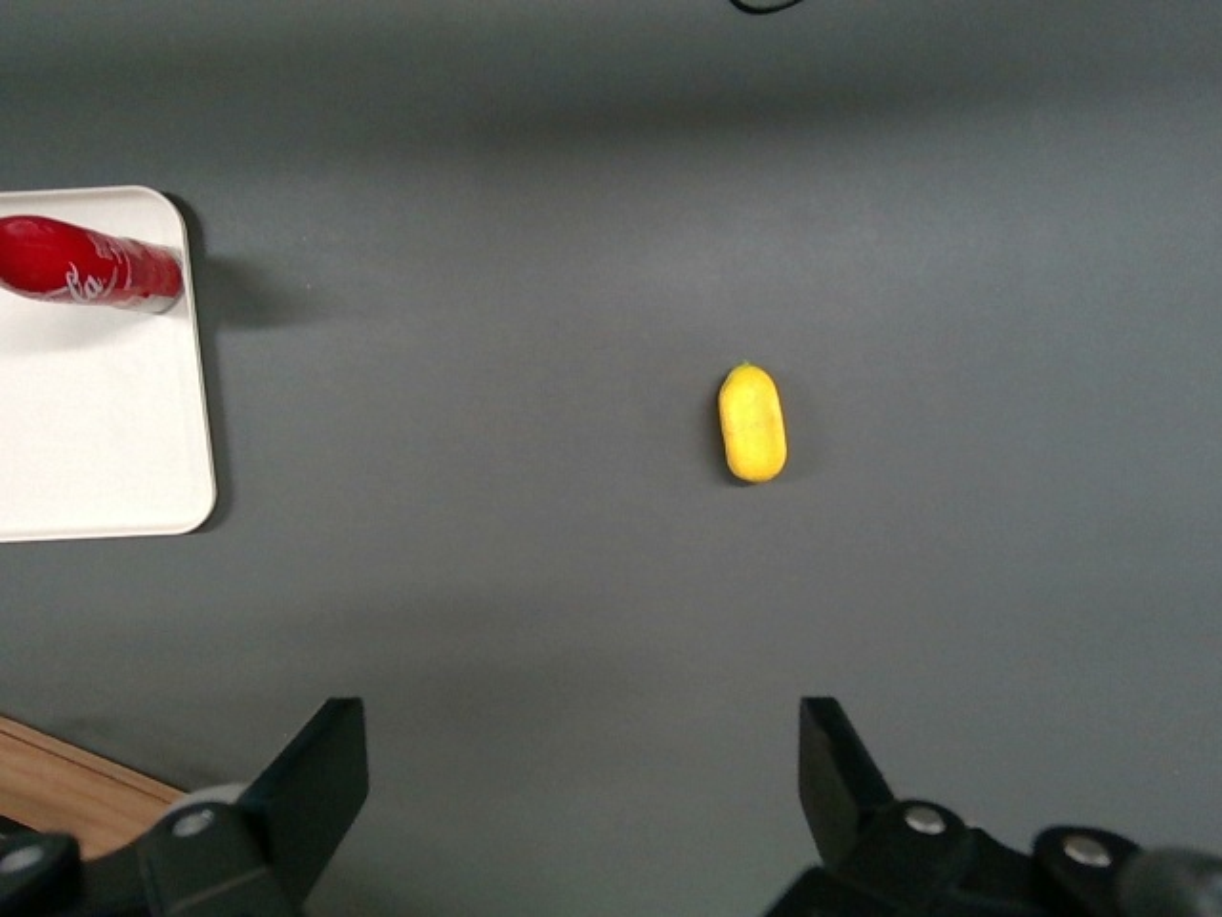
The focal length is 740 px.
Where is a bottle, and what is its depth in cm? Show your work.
Location: (52, 262)
Opposite edges: (86, 303), (93, 233)
Size in the image = sqrt((93 - 86)^2 + (303 - 233)^2) = 70 px
Real size: about 4.6 cm
Distance from the camera = focal length * real size / size in the image = 740 * 4.6 / 70 = 48.6 cm
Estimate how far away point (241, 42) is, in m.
0.538
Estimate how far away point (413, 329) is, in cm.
56.1
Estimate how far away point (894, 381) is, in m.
0.563
